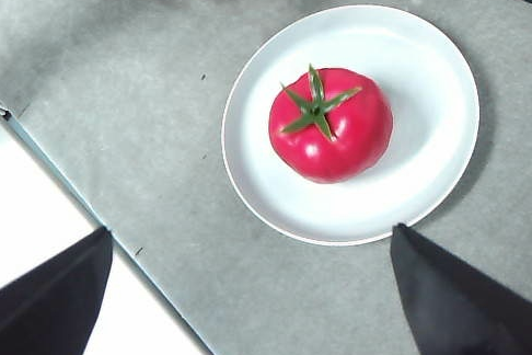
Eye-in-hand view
Not the pixel distance, the real one: how far is the glossy red tomato at pixel (332, 123) from the white plate at pixel (424, 77)?
(A) 10 cm
(B) 16 cm
(C) 26 cm

(A)

Find the true width of the glossy red tomato at pixel (332, 123).
(A) 8 cm
(B) 15 cm
(C) 58 cm
(D) 29 cm

(A)

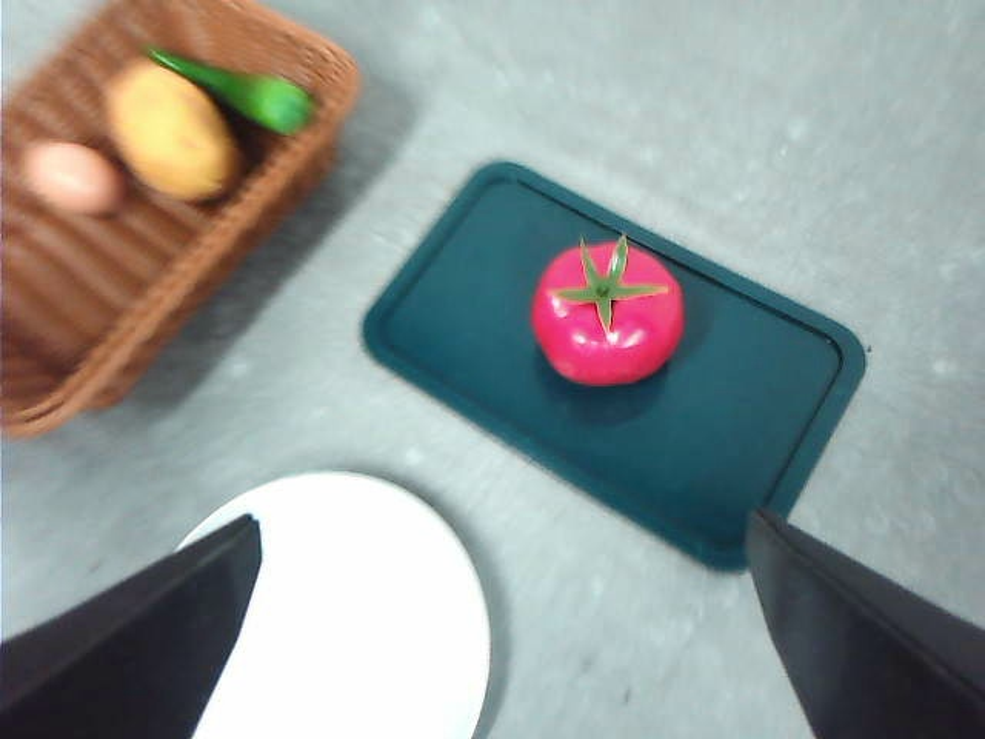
Not the pixel distance, the real one: how far is the white plate at pixel (363, 642) from the tray at pixel (713, 439)?
(A) 12 cm
(B) 22 cm

(B)

Find the true width of the tray at pixel (713, 439).
(A) 54 cm
(B) 16 cm
(C) 9 cm
(D) 30 cm

(B)

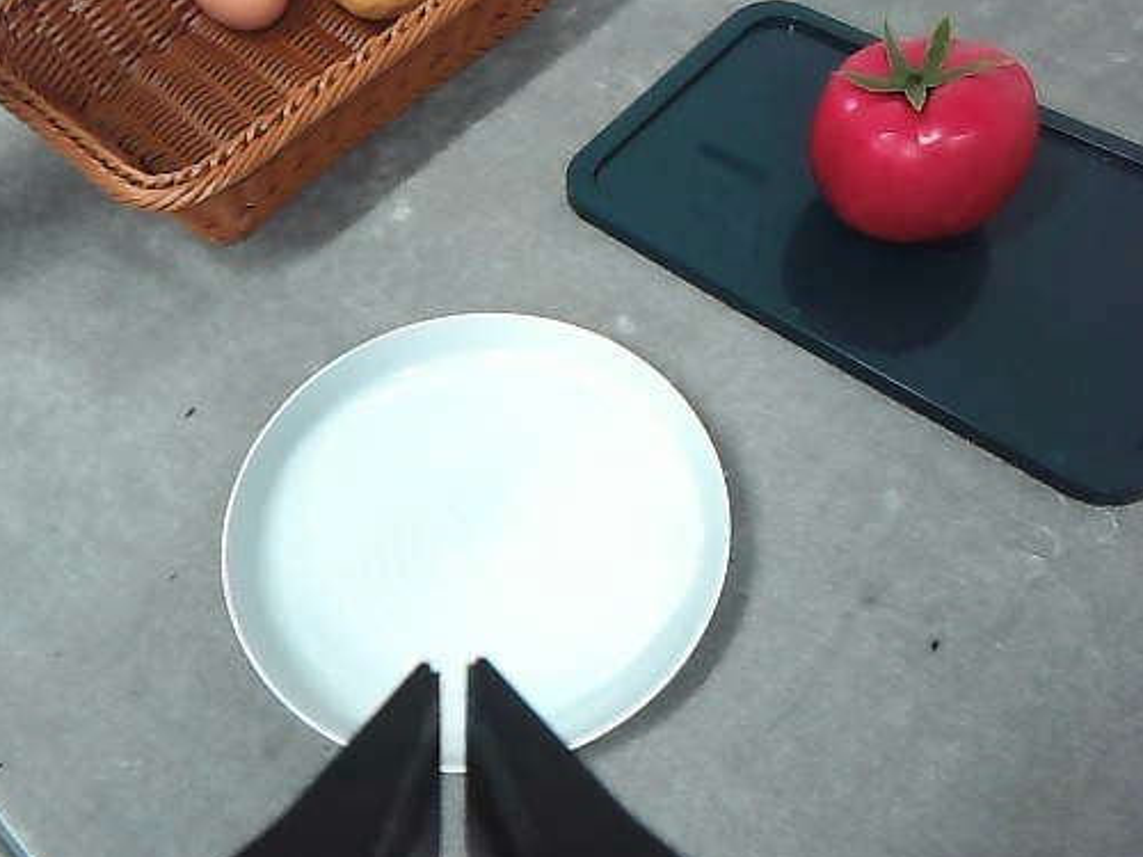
Not the pixel distance, the real one: how far is the white plate at pixel (492, 485) from the tomato at pixel (924, 129)?
(A) 65 cm
(B) 36 cm
(C) 20 cm
(D) 11 cm

(C)

Find the true width of the tomato at pixel (924, 129).
(A) 8 cm
(B) 12 cm

(A)

